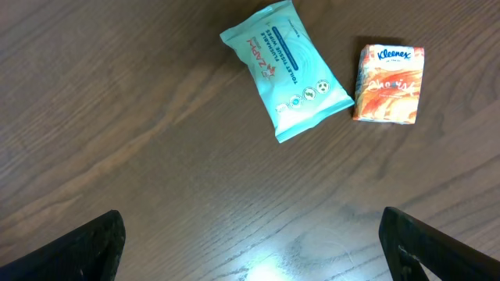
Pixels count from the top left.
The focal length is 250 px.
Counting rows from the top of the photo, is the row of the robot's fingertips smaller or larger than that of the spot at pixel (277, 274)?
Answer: smaller
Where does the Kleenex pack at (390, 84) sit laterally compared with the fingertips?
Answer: right 0.134 m
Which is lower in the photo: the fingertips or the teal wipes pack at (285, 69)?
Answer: the fingertips
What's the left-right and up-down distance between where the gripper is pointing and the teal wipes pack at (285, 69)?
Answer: right 0.036 m / up 0.030 m
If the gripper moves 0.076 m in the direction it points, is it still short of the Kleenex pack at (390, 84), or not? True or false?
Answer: true
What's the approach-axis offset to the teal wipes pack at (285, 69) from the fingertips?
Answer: 0.185 m
